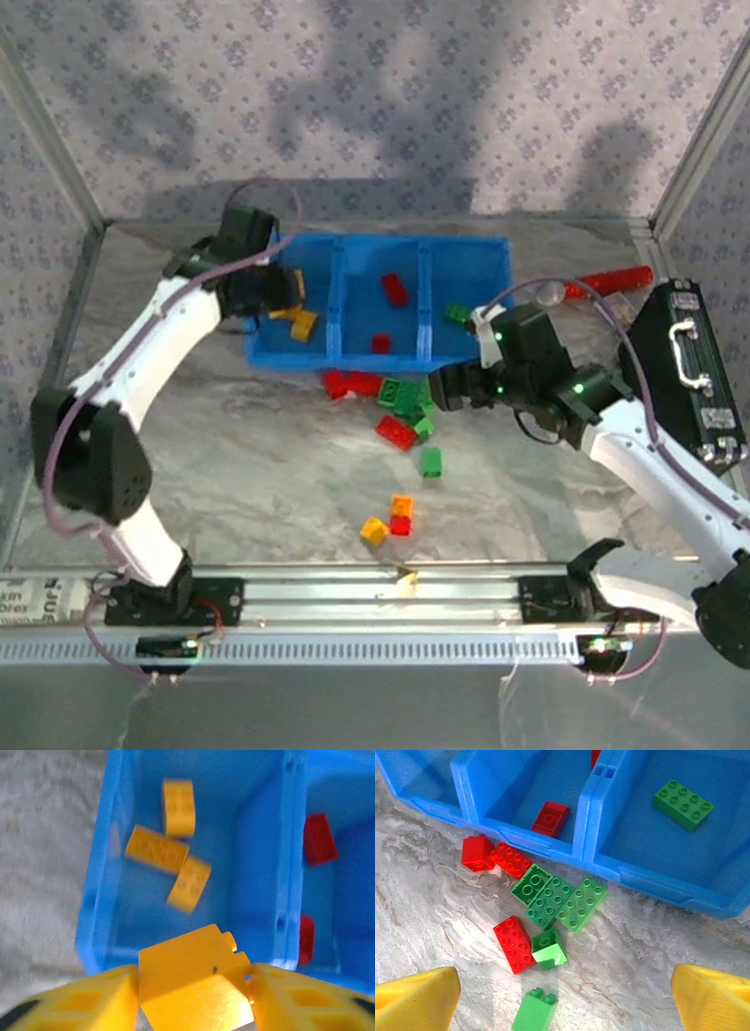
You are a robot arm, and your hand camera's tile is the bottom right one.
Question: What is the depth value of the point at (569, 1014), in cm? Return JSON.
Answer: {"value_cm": 25.5}

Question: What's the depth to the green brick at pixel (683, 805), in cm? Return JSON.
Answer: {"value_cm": 27.3}

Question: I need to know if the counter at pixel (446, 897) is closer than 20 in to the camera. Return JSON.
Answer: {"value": true}

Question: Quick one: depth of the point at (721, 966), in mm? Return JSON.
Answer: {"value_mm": 239}

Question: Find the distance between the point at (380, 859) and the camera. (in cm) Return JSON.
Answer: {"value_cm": 37.6}

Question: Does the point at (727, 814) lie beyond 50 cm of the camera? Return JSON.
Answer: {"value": false}

